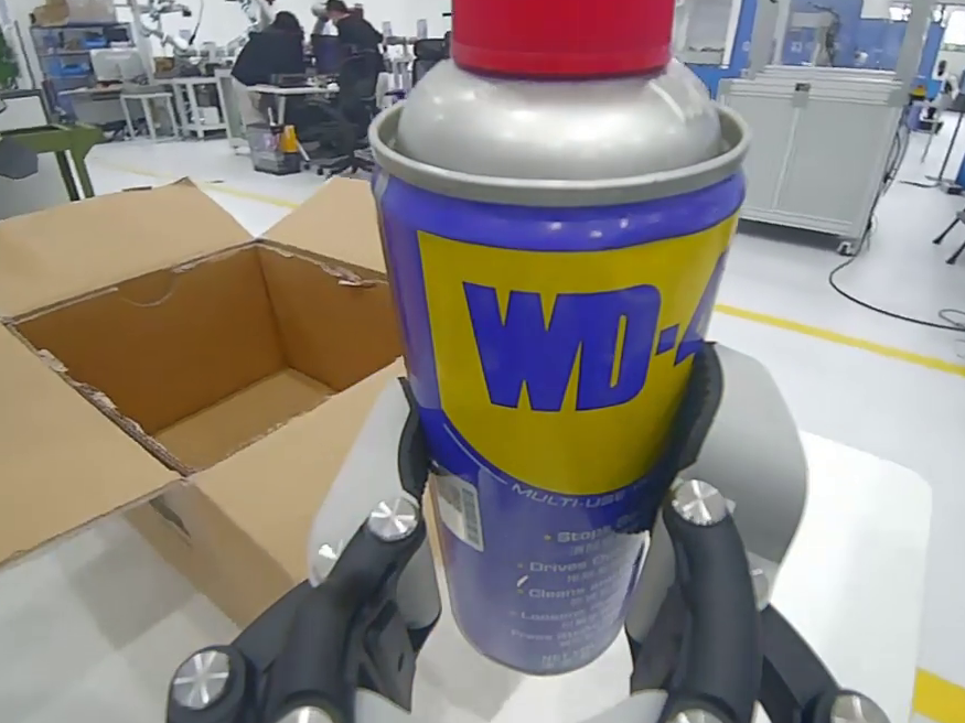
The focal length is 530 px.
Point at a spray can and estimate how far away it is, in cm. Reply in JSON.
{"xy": [560, 186], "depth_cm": 6.7}
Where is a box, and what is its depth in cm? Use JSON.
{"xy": [188, 371], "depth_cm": 52.7}
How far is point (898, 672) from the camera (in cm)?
32.8
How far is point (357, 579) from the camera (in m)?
0.079
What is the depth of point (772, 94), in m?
2.888
